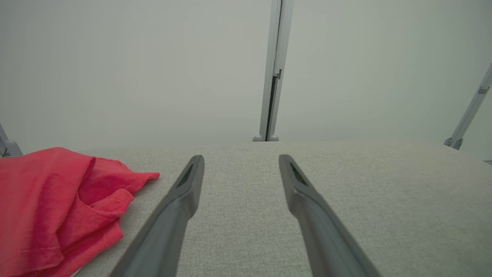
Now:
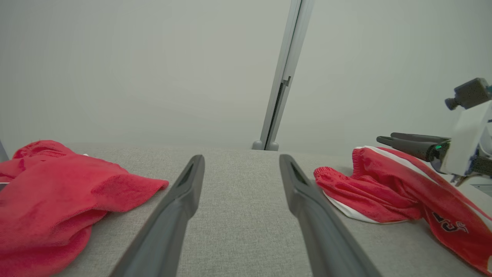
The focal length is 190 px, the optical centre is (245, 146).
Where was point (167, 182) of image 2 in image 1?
[157, 173]
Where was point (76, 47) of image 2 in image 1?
[81, 65]
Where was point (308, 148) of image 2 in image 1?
[308, 138]
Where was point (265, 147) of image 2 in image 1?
[265, 140]
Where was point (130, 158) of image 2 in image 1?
[131, 157]
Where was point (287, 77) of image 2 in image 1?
[278, 71]
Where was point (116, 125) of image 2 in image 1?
[124, 133]
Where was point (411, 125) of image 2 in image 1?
[415, 104]
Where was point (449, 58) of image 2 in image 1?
[445, 30]
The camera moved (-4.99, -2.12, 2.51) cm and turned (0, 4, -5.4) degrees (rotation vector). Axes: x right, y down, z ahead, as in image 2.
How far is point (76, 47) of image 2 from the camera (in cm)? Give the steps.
Match in image 1: (81, 65)
Lens distortion: too large to triangulate
Estimated depth ~ 51.4 cm
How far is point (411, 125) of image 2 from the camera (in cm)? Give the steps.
Match in image 1: (415, 104)
Lens distortion: too large to triangulate
Estimated depth ~ 83.8 cm
